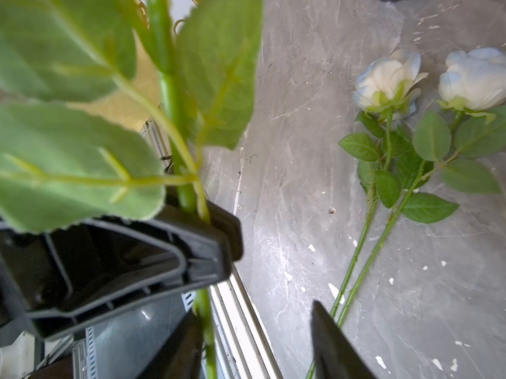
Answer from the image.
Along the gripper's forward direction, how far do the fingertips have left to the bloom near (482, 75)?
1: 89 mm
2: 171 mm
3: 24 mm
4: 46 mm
2
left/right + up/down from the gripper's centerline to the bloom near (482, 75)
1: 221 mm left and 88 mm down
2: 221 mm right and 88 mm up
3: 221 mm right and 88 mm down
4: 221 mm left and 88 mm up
2
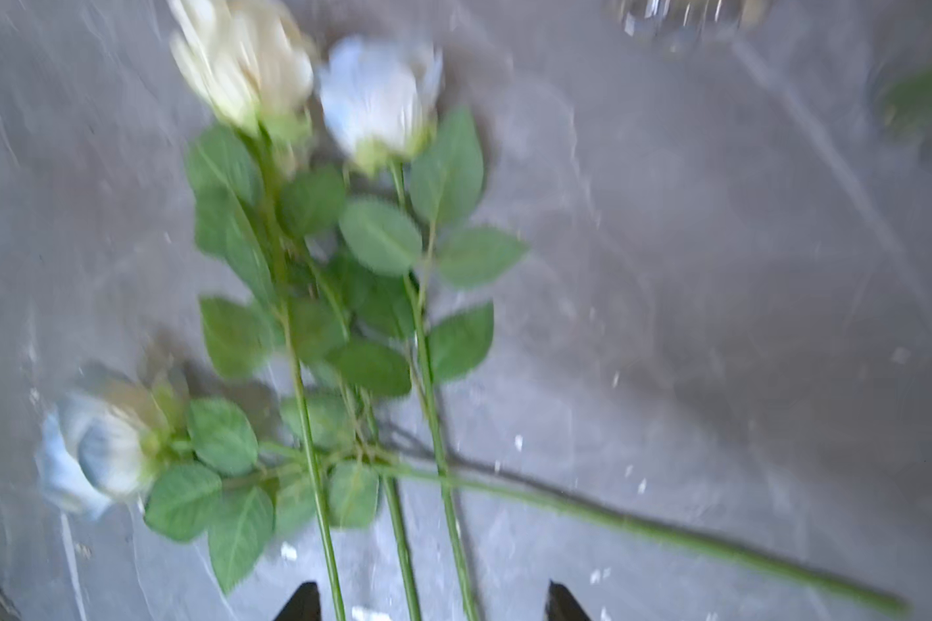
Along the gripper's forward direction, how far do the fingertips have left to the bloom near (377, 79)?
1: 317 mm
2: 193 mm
2
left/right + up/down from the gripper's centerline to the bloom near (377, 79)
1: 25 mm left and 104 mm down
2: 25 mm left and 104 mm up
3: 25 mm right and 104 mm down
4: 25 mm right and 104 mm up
2
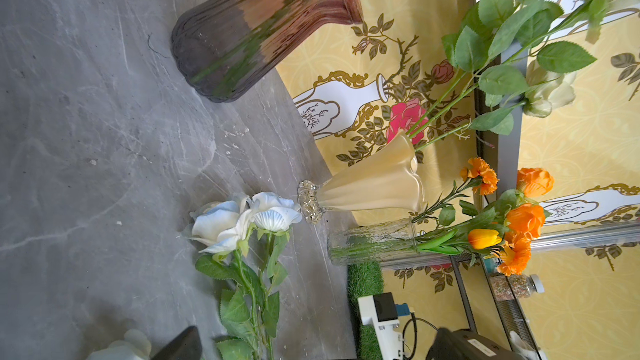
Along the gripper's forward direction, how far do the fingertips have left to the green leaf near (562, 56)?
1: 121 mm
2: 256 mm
2
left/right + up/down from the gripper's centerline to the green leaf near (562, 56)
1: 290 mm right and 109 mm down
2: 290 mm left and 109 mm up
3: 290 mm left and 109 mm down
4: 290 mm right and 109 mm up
4
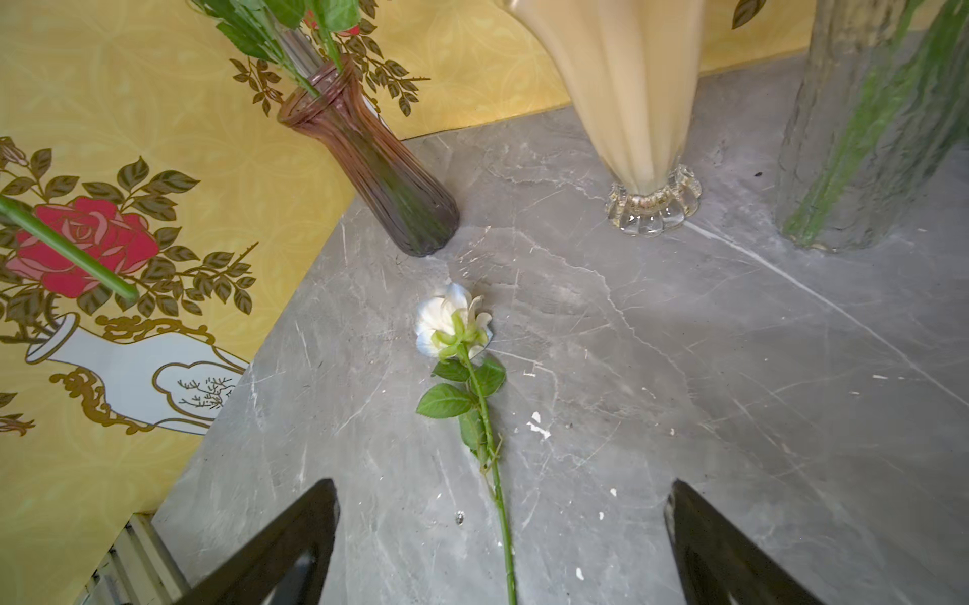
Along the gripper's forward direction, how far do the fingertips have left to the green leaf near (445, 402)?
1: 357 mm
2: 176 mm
2
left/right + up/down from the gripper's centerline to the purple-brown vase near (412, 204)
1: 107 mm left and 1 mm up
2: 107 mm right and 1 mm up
1
